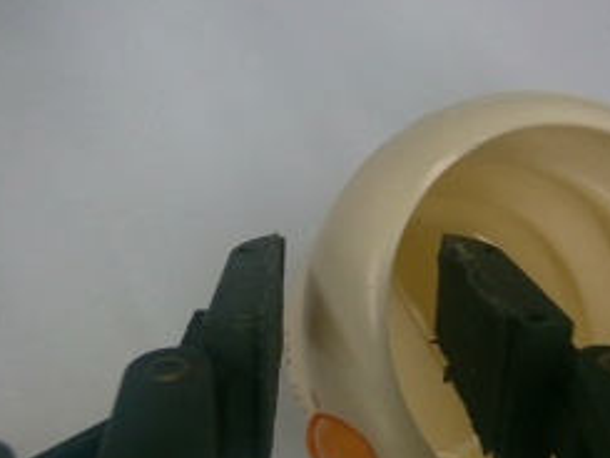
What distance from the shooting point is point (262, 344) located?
0.073 metres

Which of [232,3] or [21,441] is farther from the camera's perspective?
[232,3]

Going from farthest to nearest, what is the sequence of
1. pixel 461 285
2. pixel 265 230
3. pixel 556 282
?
pixel 265 230 > pixel 556 282 > pixel 461 285

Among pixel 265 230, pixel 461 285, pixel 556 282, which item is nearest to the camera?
pixel 461 285

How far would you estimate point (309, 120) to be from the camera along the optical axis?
0.210 m

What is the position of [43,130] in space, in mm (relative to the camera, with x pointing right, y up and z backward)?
(-95, 36, -199)

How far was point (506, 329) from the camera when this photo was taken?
0.075m

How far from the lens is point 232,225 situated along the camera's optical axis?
198 millimetres

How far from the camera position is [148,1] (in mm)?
214

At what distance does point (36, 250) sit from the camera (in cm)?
18.9

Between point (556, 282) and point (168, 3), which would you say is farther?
point (168, 3)

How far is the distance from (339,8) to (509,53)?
72mm

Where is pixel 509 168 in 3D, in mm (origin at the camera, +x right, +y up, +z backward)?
(54, 16, -143)

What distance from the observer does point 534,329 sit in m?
0.072

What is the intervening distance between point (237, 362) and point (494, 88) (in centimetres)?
18.7

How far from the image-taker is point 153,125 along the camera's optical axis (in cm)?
20.3

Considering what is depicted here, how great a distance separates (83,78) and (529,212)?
165 mm

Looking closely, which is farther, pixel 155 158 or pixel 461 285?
pixel 155 158

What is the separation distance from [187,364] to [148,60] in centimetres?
16.8

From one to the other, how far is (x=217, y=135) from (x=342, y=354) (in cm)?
13.8

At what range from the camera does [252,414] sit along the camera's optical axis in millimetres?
73

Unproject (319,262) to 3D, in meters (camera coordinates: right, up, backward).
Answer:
(0.003, -0.006, -0.091)
